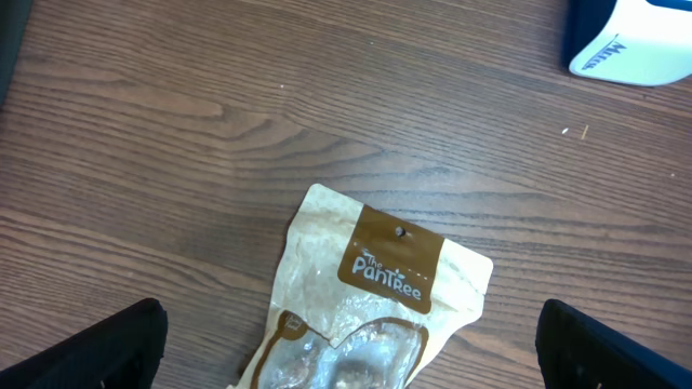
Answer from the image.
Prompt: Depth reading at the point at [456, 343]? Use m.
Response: 0.276

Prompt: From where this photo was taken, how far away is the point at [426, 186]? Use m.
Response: 0.285

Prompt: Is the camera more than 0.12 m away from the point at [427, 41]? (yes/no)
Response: yes

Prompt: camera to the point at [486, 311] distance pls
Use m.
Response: 0.279

